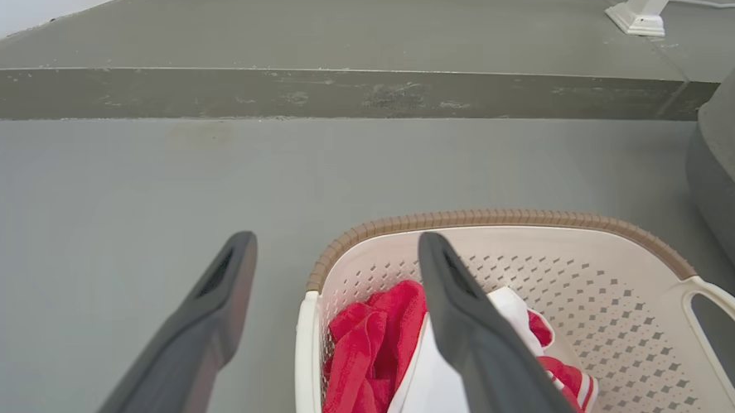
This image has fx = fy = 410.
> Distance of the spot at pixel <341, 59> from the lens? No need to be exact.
54 cm.
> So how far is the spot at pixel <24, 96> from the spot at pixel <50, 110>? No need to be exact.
3 cm.
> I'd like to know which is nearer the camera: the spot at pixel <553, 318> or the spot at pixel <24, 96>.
The spot at pixel <553, 318>.
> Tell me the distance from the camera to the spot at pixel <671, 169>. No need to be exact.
60 cm.
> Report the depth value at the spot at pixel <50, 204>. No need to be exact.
42 cm.
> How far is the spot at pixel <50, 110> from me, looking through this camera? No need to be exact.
49 cm.
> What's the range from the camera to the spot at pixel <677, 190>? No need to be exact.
58 cm.
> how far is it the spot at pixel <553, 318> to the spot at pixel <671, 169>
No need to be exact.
36 cm.
